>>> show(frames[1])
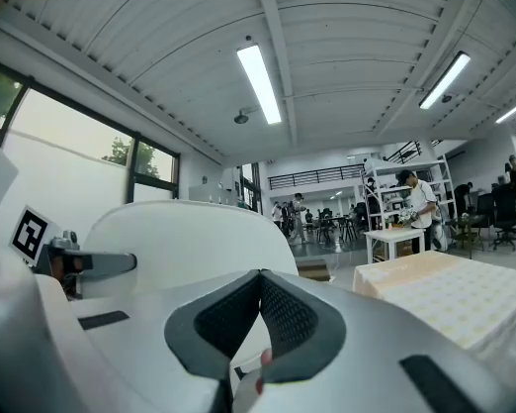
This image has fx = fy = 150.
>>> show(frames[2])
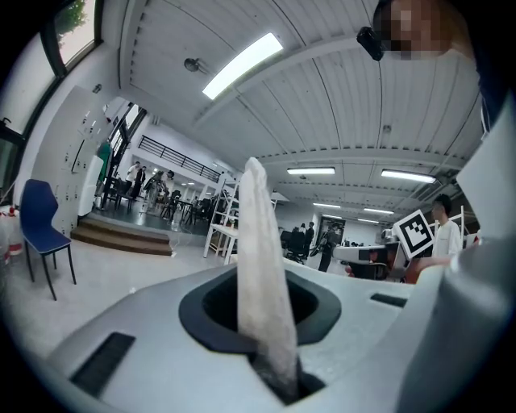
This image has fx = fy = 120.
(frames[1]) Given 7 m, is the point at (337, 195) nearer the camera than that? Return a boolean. true
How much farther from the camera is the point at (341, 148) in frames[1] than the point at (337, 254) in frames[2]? 2.80 m
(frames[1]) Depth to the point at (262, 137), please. 2.85 m
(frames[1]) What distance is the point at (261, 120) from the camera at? 2.31 m
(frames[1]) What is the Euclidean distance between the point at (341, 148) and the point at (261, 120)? 2.00 m
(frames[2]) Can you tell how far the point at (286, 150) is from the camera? 2.70 m
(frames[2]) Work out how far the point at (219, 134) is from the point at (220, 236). 2.48 m
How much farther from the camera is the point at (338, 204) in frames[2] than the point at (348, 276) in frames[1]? 2.49 m
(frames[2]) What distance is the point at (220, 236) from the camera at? 2.71 m
